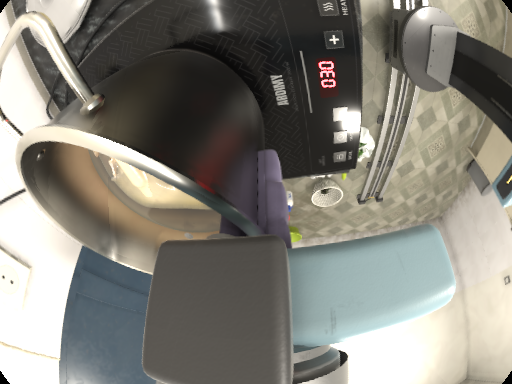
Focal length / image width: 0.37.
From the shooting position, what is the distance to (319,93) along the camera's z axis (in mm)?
168

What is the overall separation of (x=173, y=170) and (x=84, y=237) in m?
0.177

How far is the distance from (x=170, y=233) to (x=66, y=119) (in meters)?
0.184

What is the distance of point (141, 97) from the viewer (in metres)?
0.059

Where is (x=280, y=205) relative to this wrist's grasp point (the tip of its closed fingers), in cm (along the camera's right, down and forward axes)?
(1.2, 2.5, -3.5)

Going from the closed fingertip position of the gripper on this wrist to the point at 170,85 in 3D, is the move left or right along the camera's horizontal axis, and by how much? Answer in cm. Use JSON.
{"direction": "left", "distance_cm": 3.9}

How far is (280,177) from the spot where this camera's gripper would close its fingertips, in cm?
2.5

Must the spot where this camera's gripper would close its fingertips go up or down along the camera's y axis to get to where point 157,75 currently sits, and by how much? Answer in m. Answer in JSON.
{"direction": "up", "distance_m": 0.040}

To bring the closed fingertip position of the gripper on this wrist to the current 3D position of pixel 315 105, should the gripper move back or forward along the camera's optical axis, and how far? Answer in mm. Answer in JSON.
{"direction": "forward", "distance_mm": 62}

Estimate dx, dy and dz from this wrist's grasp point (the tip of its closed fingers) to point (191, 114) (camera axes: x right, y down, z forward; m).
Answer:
(-0.026, -0.013, -0.048)

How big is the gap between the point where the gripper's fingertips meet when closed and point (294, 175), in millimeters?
161

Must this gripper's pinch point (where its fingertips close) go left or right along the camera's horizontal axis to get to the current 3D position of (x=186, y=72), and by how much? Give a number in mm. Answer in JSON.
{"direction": "left", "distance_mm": 39}

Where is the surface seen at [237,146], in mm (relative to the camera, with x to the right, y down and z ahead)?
(-9, -21, 87)

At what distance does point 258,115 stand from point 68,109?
0.129 metres

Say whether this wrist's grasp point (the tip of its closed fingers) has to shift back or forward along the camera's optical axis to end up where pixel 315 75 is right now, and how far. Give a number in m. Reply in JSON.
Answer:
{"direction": "forward", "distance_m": 0.035}

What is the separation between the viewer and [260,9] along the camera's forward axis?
0.105 m

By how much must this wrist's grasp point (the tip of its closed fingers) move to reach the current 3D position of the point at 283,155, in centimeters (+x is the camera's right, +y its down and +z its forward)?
(3.6, -2.8, 12.2)

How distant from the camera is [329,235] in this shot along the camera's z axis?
89.79 inches

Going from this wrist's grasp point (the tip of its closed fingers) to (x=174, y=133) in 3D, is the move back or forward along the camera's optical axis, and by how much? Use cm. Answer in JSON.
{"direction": "back", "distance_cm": 5.9}

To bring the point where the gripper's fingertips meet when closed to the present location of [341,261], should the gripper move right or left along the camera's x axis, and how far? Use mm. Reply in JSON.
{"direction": "right", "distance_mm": 26}
